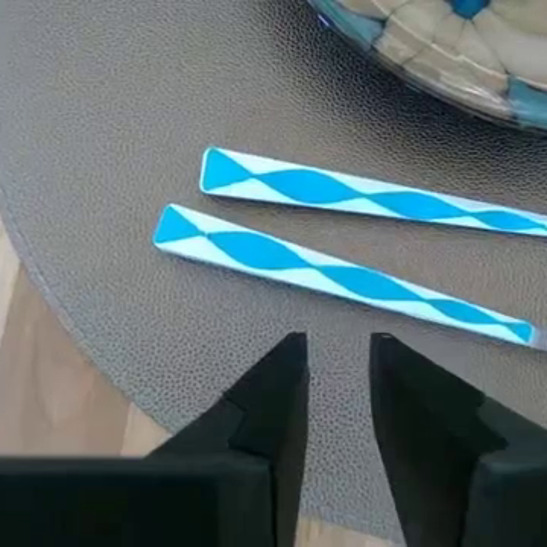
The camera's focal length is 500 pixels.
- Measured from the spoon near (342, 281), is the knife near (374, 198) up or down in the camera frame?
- up
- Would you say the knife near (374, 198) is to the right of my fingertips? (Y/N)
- Y
